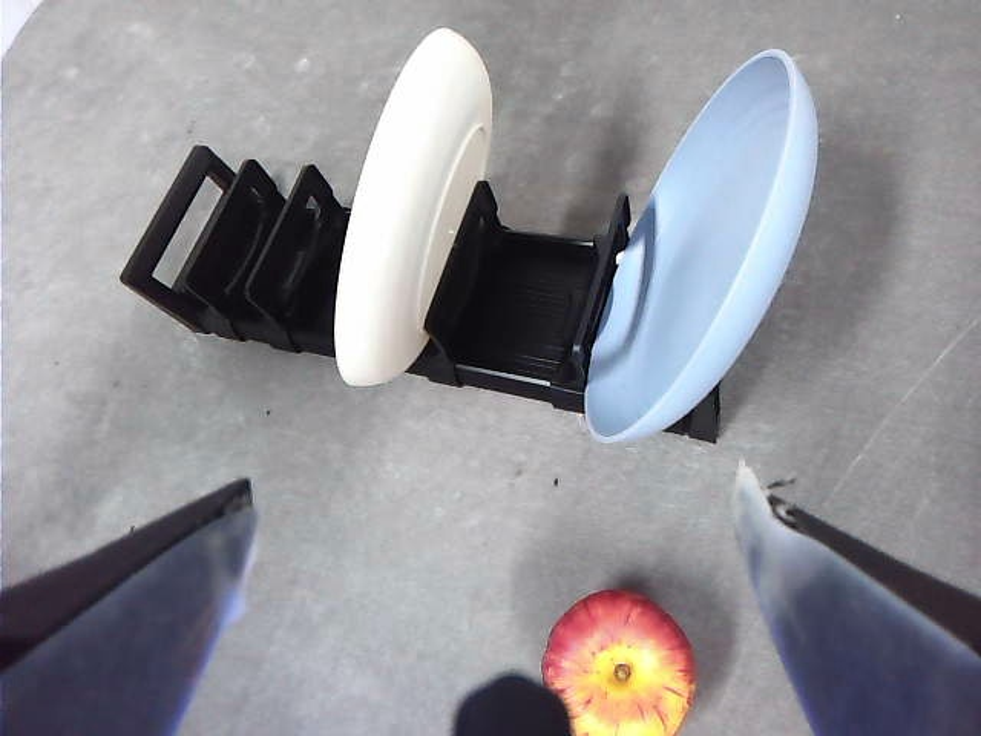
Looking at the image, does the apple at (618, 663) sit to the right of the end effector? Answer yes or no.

yes

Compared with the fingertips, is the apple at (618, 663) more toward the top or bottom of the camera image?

The apple at (618, 663) is nearer the bottom of the camera image than the fingertips.

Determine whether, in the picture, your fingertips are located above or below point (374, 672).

The fingertips appear above point (374, 672) in the picture.

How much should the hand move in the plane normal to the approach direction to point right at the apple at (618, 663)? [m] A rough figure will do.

The gripper should go 0.05 m to the right and 0.16 m down.

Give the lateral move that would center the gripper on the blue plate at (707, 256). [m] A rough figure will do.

0.11 m to the right, approximately.

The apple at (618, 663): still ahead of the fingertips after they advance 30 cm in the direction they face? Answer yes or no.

no

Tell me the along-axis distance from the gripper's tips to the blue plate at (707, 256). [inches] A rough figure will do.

9 in forward.

